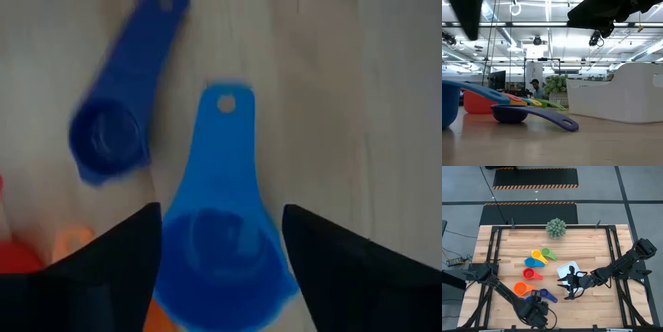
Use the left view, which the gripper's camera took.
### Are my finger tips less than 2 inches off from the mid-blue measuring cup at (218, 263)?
No.

